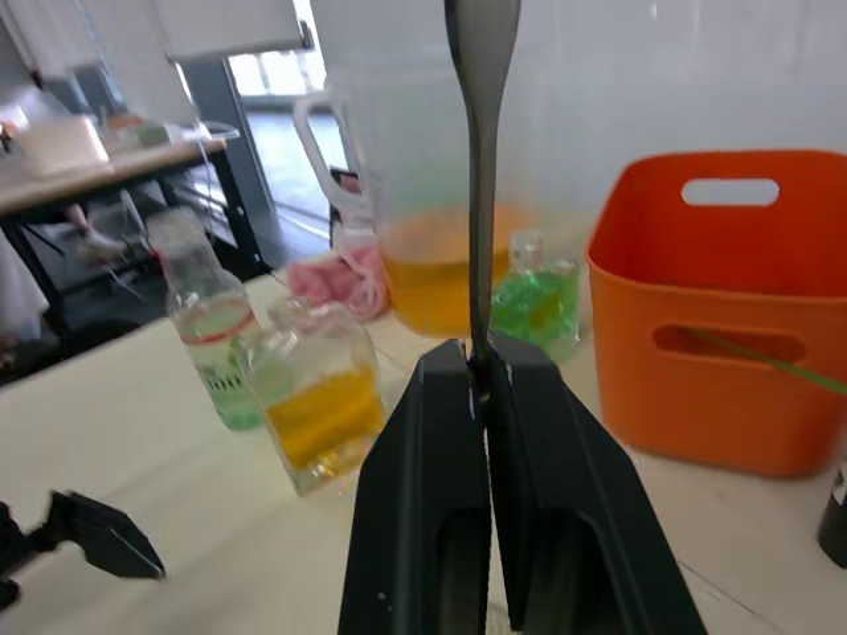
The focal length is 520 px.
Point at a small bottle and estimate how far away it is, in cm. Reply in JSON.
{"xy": [209, 311], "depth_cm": 42.3}
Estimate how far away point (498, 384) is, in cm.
7.6
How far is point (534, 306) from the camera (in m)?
0.442
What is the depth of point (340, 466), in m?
0.410
